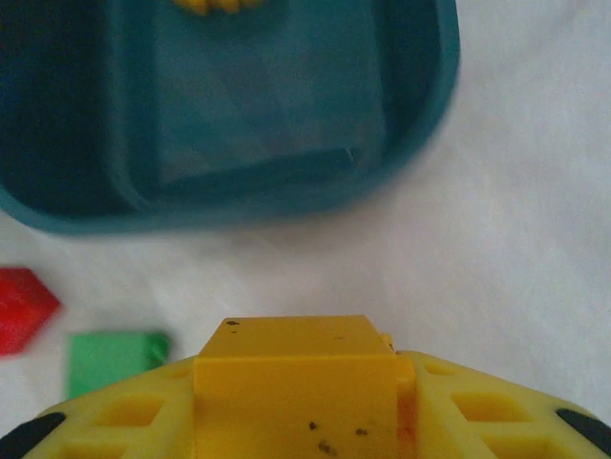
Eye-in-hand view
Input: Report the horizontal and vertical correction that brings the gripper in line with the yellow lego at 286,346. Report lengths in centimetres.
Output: 0 left / 2 up
